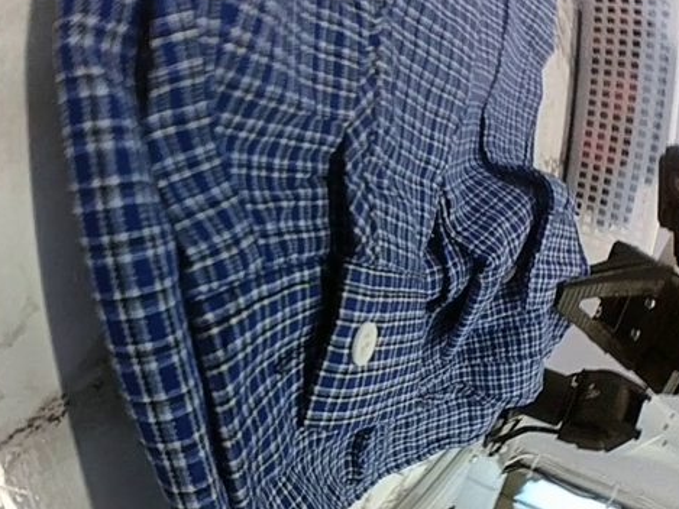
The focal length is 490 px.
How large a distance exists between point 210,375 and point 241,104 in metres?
0.056

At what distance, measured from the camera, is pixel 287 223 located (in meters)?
0.120

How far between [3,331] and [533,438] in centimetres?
81.1

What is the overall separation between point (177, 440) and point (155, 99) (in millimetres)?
61

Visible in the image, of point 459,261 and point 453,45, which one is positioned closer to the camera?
point 453,45

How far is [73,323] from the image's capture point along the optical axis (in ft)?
0.301

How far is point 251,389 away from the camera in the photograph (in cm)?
10.7

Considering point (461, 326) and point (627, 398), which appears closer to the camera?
point (461, 326)

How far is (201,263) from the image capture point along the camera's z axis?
0.089m

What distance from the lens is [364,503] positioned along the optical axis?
0.245 metres

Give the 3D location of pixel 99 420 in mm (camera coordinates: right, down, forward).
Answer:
(-57, 39, 101)

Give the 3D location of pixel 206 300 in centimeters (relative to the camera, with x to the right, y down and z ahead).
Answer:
(-2.5, 0.8, 9.0)

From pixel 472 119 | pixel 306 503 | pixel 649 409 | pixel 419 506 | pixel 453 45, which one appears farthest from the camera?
pixel 649 409

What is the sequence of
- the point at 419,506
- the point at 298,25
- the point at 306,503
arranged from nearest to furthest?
1. the point at 298,25
2. the point at 306,503
3. the point at 419,506

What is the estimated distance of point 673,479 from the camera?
41.9 cm

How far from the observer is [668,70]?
0.349 meters

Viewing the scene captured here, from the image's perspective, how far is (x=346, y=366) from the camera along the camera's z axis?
0.144 m

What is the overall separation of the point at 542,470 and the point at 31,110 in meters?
0.864

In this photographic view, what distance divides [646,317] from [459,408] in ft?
0.432

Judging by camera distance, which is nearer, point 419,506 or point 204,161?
point 204,161

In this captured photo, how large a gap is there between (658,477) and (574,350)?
0.854ft

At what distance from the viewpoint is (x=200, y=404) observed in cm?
8.7

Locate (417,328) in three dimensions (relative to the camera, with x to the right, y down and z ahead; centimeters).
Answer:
(2.8, 2.6, 17.1)
